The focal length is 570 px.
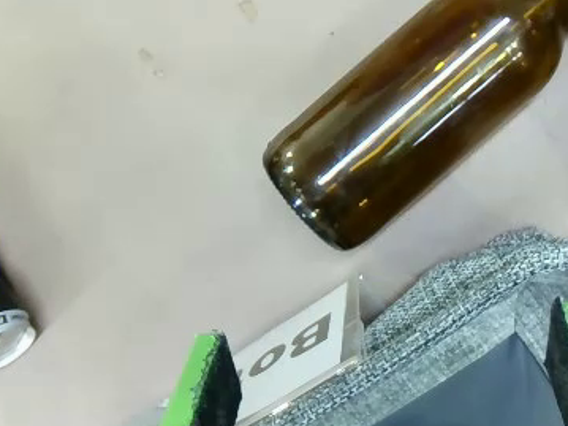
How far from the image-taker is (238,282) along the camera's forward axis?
262 mm

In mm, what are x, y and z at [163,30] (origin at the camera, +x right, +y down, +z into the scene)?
(-62, -93, 279)

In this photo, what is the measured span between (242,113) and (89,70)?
0.09 metres

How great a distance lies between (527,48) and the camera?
0.612 ft

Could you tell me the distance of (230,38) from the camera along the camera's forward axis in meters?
0.27

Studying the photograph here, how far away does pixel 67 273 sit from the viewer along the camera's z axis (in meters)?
0.29

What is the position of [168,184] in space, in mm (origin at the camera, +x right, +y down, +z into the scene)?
(-56, -14, 274)

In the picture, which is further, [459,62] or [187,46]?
[187,46]

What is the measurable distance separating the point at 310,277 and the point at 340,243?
49 mm

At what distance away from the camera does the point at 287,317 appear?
25.6 cm

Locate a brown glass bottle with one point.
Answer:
[442, 83]

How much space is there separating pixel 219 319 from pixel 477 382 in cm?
11.9

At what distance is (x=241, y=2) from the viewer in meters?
0.27

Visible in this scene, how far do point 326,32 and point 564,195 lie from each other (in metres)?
0.13

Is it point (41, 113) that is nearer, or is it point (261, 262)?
point (261, 262)

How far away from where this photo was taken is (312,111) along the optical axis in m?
0.21

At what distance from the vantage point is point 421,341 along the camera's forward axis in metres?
0.17
